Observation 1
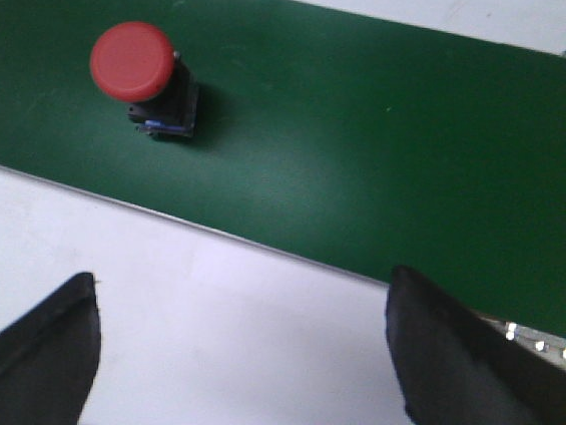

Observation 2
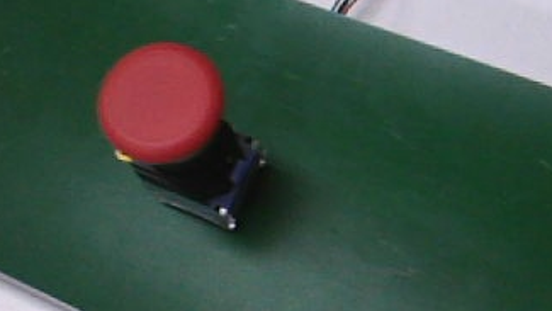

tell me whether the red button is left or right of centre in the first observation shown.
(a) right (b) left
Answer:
(b) left
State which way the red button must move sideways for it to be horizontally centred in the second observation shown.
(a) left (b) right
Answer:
(b) right
